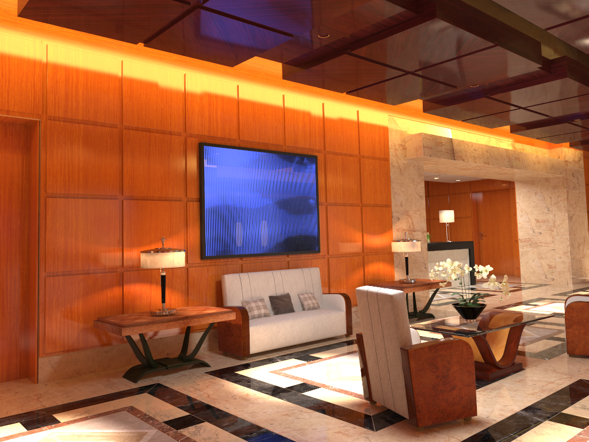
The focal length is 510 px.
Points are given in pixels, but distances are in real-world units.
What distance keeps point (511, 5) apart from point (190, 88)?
3749 mm

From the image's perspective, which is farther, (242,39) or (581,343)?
(581,343)

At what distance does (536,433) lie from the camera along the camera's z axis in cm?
344

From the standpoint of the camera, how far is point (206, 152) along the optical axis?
21.0ft

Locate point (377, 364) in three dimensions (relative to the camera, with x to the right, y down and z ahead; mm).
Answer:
(635, 1261, 3922)

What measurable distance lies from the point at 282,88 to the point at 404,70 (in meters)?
2.00

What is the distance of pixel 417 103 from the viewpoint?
9603mm

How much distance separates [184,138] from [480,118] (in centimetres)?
508

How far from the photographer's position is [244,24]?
4.57 metres

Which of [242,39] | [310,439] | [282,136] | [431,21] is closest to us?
[310,439]

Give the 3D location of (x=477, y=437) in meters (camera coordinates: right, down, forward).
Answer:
(1.22, 1.58, 3.40)

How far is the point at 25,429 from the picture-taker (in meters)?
3.79

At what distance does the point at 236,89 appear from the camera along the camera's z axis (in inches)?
270

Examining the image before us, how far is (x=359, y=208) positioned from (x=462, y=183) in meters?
9.52

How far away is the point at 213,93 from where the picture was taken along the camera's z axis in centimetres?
659

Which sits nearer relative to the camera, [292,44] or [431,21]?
[431,21]

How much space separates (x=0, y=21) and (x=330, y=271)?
522 cm

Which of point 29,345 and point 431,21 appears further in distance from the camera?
point 29,345

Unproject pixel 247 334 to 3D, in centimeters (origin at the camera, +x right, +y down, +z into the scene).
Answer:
(-54, 151, 576)

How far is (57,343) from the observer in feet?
16.8

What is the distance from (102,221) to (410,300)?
223 inches

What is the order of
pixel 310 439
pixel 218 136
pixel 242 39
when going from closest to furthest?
1. pixel 310 439
2. pixel 242 39
3. pixel 218 136

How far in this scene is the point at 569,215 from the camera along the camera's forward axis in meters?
13.0
